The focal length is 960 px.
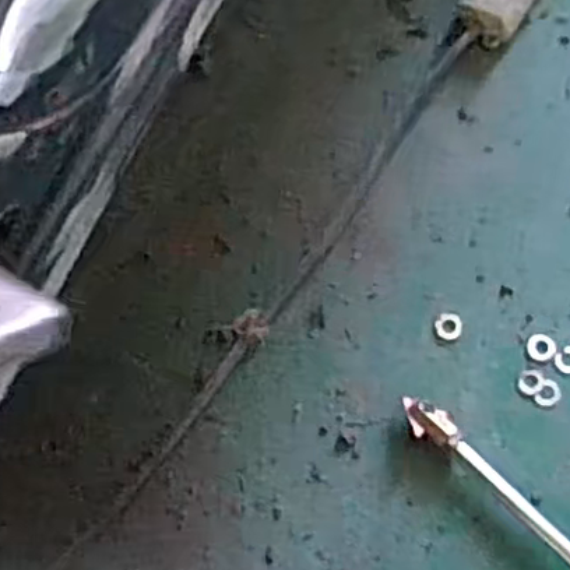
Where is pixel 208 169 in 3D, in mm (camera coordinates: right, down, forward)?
(-66, -102, 887)

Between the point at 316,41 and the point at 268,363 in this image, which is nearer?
the point at 268,363

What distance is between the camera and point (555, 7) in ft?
3.050

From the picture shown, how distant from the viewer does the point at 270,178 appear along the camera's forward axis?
884mm

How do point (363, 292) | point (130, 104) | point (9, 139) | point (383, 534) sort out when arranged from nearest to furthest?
point (9, 139) → point (130, 104) → point (383, 534) → point (363, 292)

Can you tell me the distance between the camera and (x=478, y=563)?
2.452ft

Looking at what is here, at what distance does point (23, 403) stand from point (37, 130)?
52.4cm

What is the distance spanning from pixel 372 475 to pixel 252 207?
0.264m

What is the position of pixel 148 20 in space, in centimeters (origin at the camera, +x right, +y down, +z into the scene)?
(-4.8, -9.4, 36.1)

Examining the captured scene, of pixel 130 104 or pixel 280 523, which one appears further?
pixel 280 523

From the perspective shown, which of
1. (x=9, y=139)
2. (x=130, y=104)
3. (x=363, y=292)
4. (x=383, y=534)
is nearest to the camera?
(x=9, y=139)

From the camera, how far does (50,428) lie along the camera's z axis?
2.634 feet

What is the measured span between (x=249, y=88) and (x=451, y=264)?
0.247 m

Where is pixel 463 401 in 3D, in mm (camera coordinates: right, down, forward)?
(152, 99, 802)

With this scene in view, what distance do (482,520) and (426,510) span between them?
47mm

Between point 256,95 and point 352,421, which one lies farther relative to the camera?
point 256,95

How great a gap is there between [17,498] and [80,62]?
0.532 metres

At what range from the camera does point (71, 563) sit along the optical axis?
2.522ft

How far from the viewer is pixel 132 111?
0.381 meters

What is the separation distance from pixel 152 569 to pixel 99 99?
0.514m

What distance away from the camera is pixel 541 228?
85.8cm

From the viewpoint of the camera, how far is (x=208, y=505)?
31.14 inches

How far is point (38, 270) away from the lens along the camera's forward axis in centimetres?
36.7
